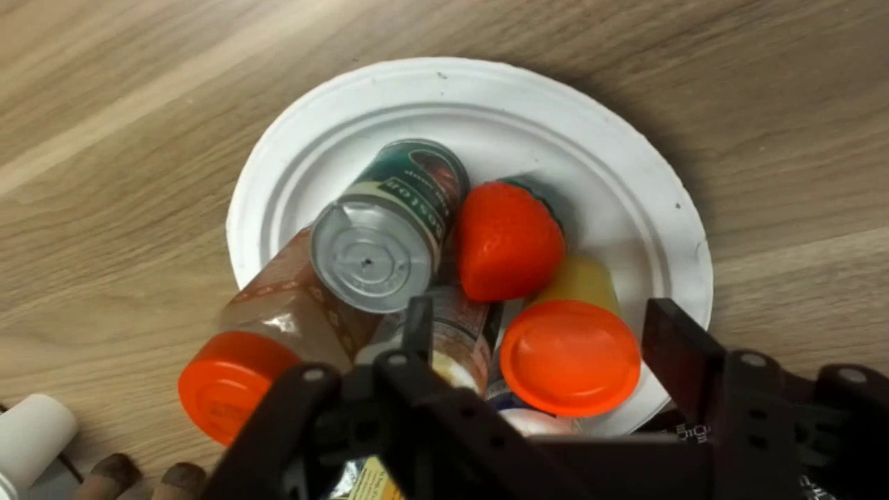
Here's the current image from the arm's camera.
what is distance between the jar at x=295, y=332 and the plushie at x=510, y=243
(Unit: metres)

0.078 metres

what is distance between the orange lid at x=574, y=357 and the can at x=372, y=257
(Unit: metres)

0.081 metres

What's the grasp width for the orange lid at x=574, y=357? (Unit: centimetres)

5.0 centimetres

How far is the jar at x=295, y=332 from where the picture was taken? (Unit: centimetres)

16.3 centimetres

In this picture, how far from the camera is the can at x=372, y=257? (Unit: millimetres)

168 millimetres

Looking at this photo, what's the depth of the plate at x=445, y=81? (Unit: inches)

7.1 inches

